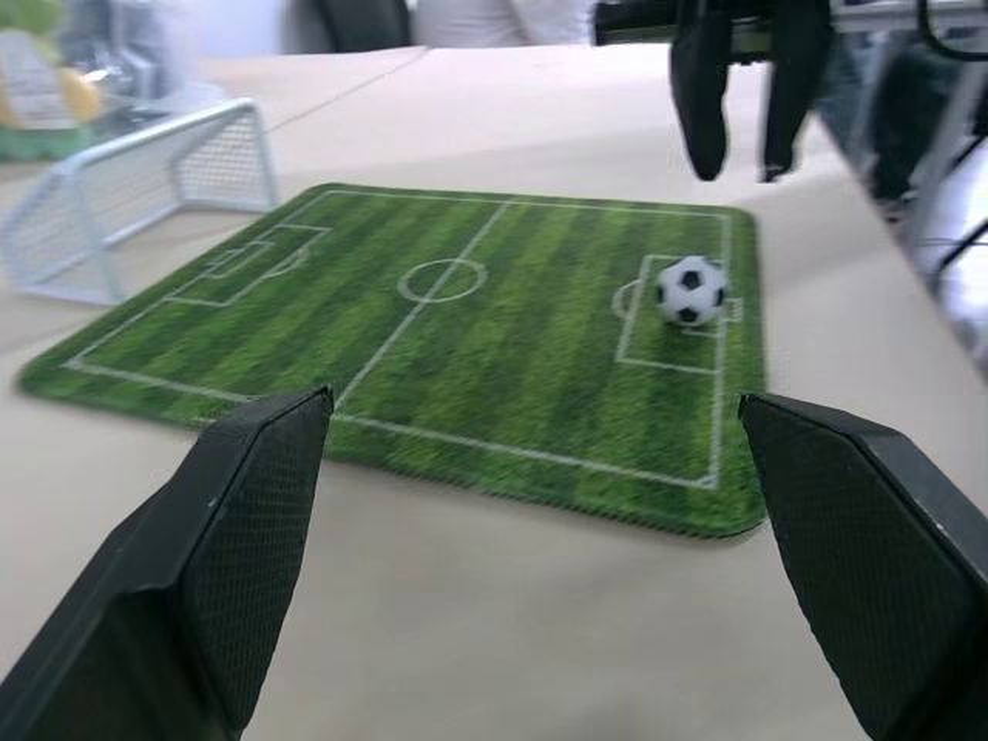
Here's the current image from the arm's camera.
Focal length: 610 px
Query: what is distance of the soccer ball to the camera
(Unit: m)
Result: ~0.200 m
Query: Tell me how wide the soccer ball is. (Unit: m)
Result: ~0.022 m
